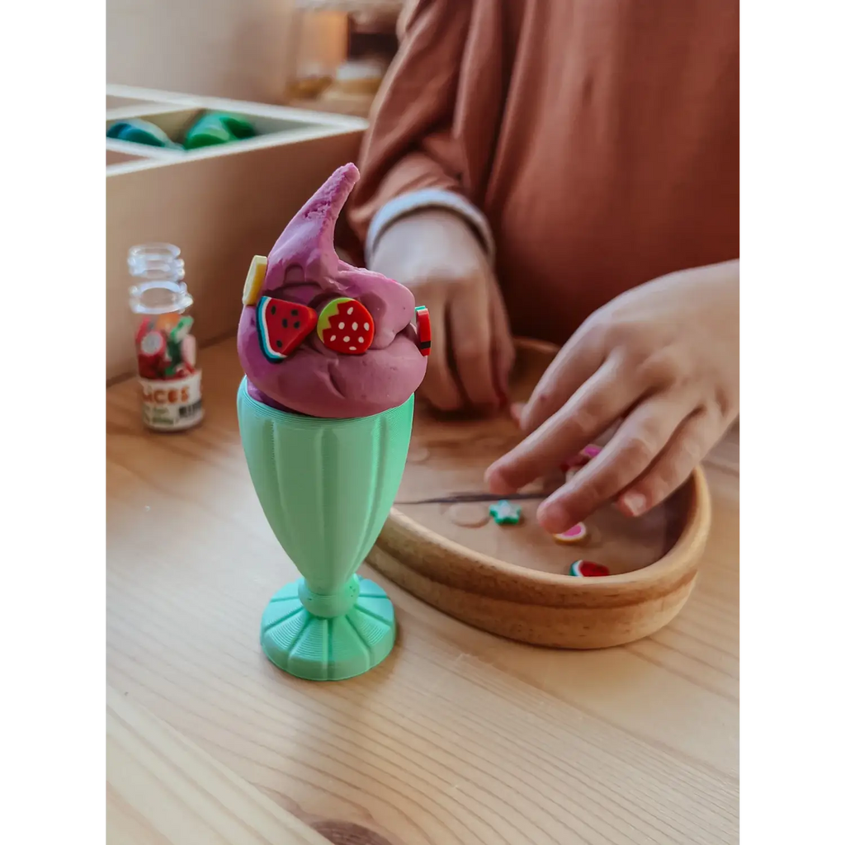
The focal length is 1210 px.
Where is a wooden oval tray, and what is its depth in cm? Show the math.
Position in the image: (525, 553)
Opposite edges: (398, 494), (687, 596)
Span in the image = √((687 − 398)² + (596 − 494)²) = 306 px
Actual span ≈ 12.3 cm
Distance = focal length × actual span / span in the image = 1210 × 12.3 / 306 = 48.6 cm
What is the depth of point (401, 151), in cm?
65.3
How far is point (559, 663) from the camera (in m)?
0.46
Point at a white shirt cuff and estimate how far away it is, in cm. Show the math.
Position in the image: (428, 203)
Opposite edges: (373, 218), (484, 216)
Span in the image = √((484 − 373)² + (218 − 216)²) = 111 px
Actual span ≈ 5.6 cm
Distance = focal length × actual span / span in the image = 1210 × 5.6 / 111 = 61.0 cm
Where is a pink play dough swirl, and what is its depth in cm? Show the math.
Position in the image: (316, 288)
Opposite edges: (313, 197), (346, 415)
Span in the image = √((346 − 313)² + (415 − 197)²) = 220 px
Actual span ≈ 7.5 cm
Distance = focal length × actual span / span in the image = 1210 × 7.5 / 220 = 41.2 cm
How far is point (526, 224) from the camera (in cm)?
61.7
